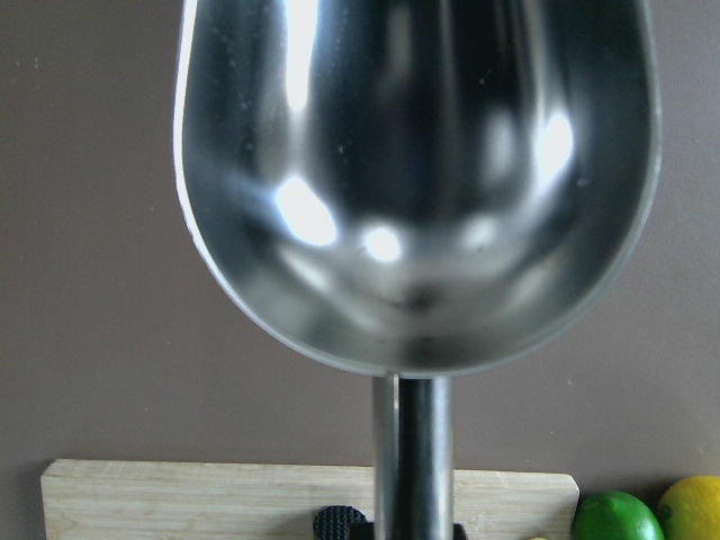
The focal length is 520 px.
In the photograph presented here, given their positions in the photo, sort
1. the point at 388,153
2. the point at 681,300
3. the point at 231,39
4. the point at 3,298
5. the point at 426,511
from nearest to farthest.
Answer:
the point at 426,511
the point at 231,39
the point at 388,153
the point at 3,298
the point at 681,300

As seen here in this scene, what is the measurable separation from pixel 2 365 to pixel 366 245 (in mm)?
278

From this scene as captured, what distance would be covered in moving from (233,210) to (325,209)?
0.089ft

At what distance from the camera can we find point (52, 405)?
12.36 inches

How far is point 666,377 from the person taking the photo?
13.01 inches

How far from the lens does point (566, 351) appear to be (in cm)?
32.3

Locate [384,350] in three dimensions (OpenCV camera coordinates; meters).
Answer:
(0.005, 0.017, 0.110)

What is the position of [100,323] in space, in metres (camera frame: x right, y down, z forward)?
(-0.152, 0.032, 0.304)

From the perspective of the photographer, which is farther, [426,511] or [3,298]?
[3,298]

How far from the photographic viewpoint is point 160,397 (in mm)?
316

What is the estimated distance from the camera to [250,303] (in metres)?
0.114

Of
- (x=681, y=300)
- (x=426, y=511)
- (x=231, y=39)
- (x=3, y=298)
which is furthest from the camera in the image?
(x=681, y=300)

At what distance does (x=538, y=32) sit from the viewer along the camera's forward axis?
125 mm

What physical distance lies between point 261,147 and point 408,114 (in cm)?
4.0

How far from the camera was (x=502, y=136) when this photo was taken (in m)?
0.138

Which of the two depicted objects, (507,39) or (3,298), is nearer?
(507,39)

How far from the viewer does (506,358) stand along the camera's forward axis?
114 mm

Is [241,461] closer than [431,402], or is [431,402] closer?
[431,402]

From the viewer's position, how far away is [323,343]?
112mm

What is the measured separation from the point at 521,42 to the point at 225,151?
76 millimetres

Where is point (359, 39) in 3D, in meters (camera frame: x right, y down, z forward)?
(0.000, -0.057, 0.130)

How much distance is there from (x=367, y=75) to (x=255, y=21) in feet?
0.099

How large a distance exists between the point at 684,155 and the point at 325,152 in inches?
10.06
